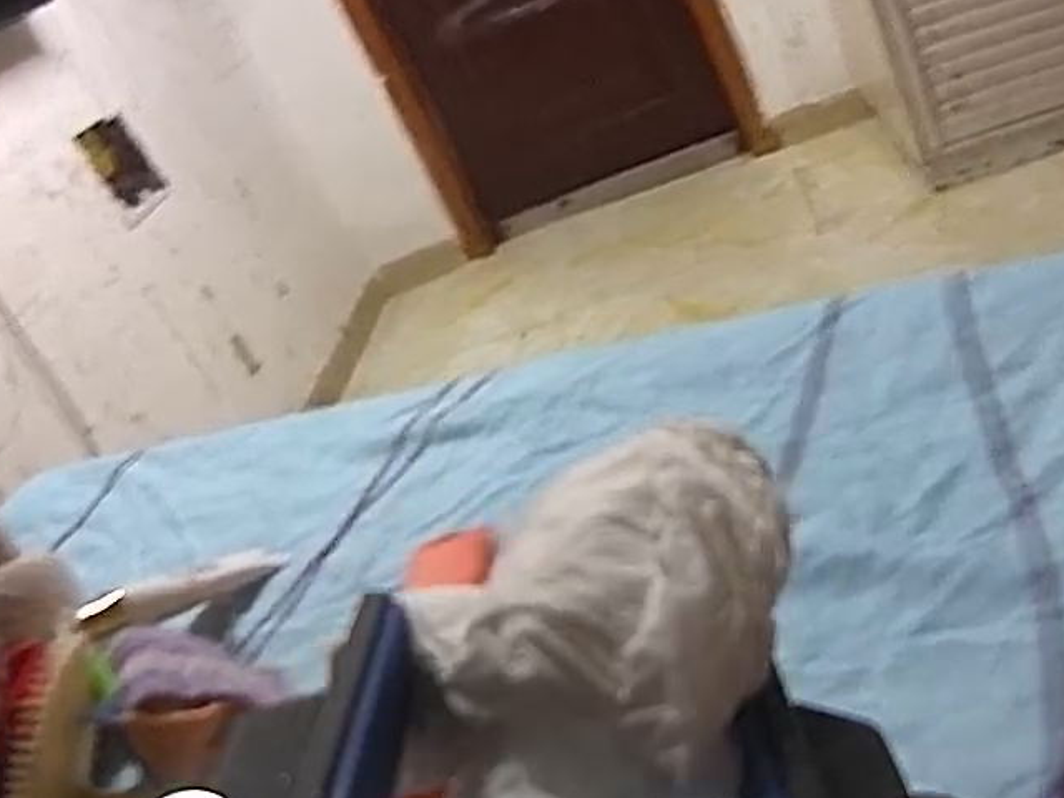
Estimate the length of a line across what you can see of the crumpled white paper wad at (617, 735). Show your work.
Physical size ≈ 3.4 cm
Endpoints: (417, 664), (730, 775)
Size in pixels = sqrt((730 - 417)^2 + (775 - 664)^2) = 332 px
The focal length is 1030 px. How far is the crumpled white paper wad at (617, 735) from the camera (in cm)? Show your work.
Depth = focal length * physical size / size in pixels = 1030 * 3.4 / 332 = 10.5 cm
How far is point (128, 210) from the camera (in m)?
1.870
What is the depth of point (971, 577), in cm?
21.7
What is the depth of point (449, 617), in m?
0.106
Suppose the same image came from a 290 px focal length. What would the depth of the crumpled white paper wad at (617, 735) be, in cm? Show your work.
Depth = focal length * physical size / size in pixels = 290 * 3.4 / 332 = 3.0 cm
